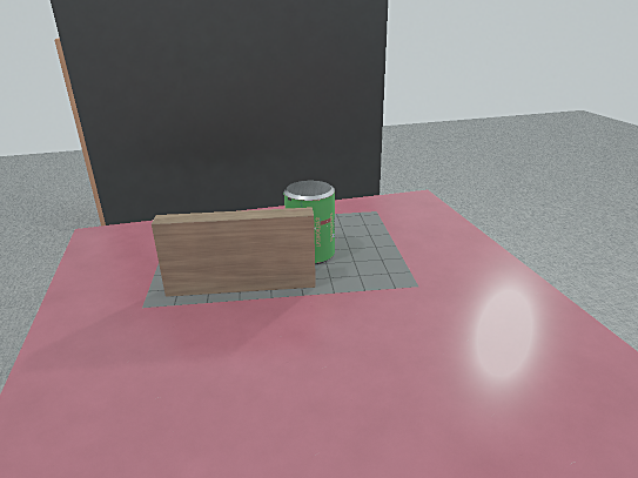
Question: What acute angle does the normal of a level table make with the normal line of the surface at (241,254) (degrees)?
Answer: 90

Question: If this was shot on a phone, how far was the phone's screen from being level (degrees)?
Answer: 64

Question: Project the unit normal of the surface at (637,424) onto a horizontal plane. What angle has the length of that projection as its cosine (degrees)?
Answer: 90

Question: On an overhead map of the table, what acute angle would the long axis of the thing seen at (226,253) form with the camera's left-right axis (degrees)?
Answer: 5

